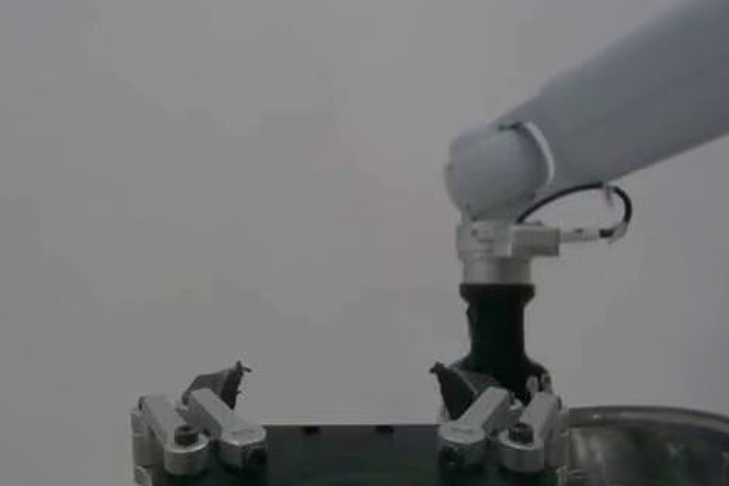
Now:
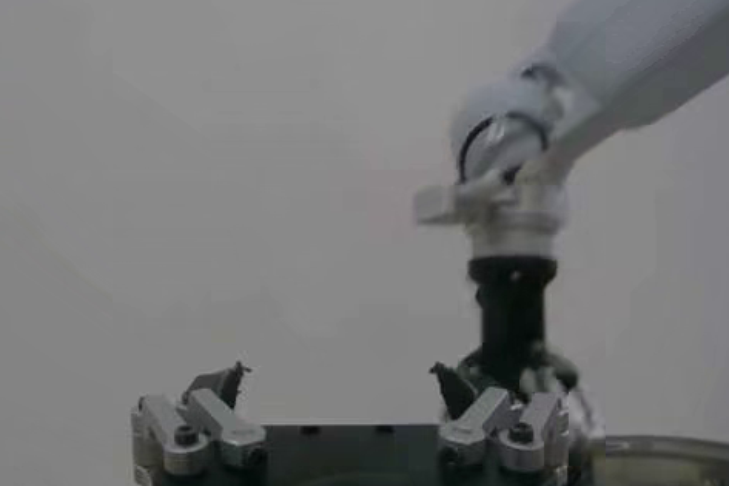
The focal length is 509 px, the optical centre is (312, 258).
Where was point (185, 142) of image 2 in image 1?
[169, 132]
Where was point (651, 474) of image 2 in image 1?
[621, 442]
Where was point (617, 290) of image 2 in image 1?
[593, 270]
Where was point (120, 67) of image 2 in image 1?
[103, 57]
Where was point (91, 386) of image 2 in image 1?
[83, 374]
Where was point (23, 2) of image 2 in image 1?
out of view
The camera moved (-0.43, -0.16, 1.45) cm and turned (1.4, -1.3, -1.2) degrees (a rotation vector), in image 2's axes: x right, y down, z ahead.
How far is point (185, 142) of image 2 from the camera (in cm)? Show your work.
Match in image 1: (169, 132)
Lens distortion: small
With the camera's turn undone = (169, 132) rotated by (-1.4, 1.3, 1.2) degrees = (185, 143)
Parallax in y = 143 - 142 = 1 px, too small to triangulate
Estimated depth ≈ 66.9 cm
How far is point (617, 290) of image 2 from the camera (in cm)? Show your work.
Match in image 1: (593, 270)
Lens distortion: small
With the camera's turn undone = (593, 270) rotated by (-1.4, 1.3, 1.2) degrees = (608, 289)
Parallax in x = 608 - 617 = -9 px, too small to triangulate
Estimated depth ≈ 73.2 cm
